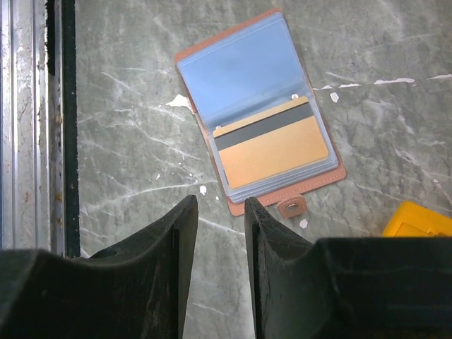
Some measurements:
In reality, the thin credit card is 5.4 centimetres wide.
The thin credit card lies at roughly 23.1 centimetres from the camera.
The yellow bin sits 18.9 centimetres from the camera.
